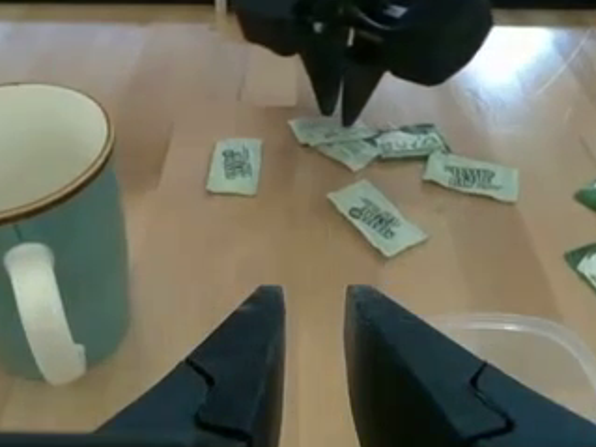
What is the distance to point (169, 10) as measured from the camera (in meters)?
0.607

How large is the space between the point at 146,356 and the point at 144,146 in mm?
184

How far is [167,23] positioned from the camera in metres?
0.585

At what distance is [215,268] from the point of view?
1.157 feet

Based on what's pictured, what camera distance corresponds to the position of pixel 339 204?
1.297ft

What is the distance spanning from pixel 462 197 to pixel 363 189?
6.5 centimetres

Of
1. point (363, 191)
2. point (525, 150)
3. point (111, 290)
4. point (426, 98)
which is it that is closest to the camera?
point (111, 290)

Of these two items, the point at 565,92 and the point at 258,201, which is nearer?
the point at 258,201

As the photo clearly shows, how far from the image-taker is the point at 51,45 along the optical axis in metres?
0.543

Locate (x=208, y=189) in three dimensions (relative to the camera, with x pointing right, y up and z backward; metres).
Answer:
(-0.061, 0.023, -0.402)

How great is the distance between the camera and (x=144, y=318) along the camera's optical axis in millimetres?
323

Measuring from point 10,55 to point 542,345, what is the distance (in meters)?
0.496

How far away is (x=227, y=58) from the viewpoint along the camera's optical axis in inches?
21.06

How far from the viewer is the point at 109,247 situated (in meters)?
0.261

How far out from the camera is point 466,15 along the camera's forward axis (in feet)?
1.201

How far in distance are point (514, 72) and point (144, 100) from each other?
316mm

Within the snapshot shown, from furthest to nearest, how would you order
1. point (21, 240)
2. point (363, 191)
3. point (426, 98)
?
point (426, 98)
point (363, 191)
point (21, 240)

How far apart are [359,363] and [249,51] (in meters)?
0.491

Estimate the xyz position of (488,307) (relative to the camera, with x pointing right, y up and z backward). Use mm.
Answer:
(103, -46, -342)

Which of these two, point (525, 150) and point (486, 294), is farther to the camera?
point (525, 150)

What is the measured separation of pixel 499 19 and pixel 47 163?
51.6 cm

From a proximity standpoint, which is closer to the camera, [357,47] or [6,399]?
[6,399]

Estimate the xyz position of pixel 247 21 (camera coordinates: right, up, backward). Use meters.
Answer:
(-0.032, 0.126, -0.373)
